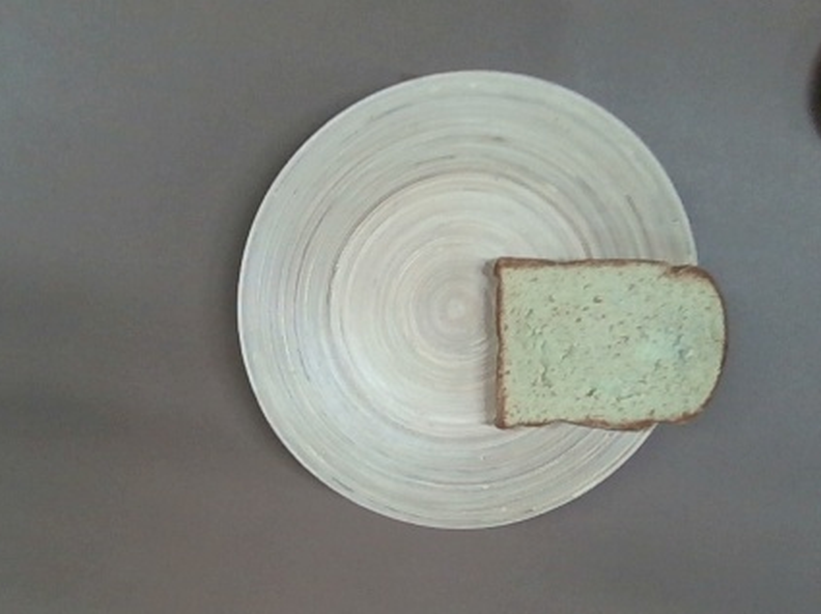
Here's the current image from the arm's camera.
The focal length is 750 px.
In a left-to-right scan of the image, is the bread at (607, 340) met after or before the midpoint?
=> After
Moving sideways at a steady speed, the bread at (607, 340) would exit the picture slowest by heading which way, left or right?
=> Left
